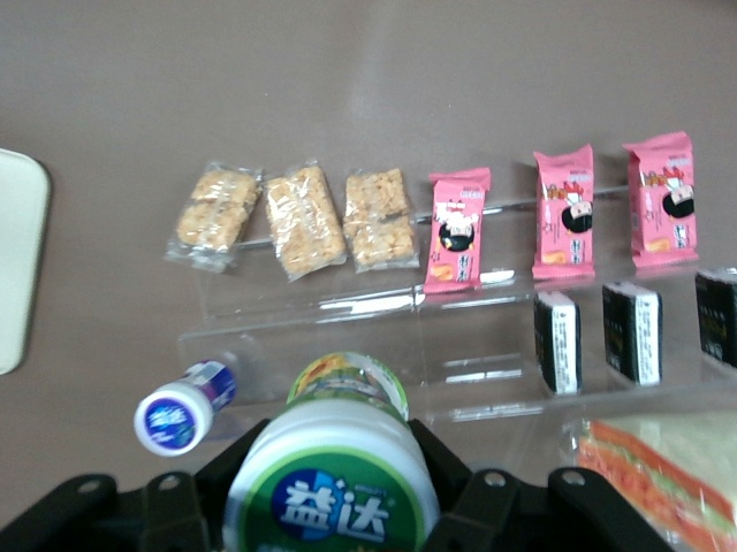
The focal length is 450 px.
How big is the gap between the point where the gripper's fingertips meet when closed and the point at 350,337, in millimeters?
351

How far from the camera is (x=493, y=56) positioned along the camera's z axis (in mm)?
464

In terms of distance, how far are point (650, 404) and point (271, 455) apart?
13.37 inches

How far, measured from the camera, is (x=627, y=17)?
453 mm

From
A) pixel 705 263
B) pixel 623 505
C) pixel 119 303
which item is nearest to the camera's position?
pixel 623 505

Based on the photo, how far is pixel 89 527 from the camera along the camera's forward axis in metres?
0.091

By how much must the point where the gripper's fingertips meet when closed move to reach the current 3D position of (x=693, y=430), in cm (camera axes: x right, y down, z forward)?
(23.5, 5.6, 15.5)

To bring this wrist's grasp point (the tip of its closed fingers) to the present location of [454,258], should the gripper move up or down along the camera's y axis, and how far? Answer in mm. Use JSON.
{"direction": "up", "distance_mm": 71}

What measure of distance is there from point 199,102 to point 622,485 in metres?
0.532

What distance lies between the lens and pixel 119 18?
0.481 m

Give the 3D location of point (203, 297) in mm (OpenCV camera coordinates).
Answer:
(-197, 24, 511)

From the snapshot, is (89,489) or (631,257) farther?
(631,257)

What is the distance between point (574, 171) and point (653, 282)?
0.132 m

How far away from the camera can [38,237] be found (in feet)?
1.679

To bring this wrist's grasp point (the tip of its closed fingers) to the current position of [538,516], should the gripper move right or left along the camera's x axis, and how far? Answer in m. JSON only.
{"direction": "right", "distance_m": 0.044}

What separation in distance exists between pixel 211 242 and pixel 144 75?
210 mm

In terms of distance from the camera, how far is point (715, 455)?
0.288 metres

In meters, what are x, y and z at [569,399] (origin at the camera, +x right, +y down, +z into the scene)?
(0.160, 0.101, 0.362)

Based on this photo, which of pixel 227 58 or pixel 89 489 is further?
pixel 227 58

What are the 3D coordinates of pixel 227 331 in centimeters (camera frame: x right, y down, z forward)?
(-16.9, 6.4, 51.3)

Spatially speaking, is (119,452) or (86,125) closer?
(86,125)

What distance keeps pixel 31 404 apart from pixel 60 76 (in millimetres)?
390

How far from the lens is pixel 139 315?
20.39 inches

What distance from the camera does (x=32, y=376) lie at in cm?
53.4

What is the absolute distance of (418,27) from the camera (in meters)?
0.465

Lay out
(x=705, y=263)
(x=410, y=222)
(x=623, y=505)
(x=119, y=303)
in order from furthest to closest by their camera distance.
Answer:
(x=119, y=303) > (x=705, y=263) > (x=410, y=222) > (x=623, y=505)

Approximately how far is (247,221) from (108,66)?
9.27 inches
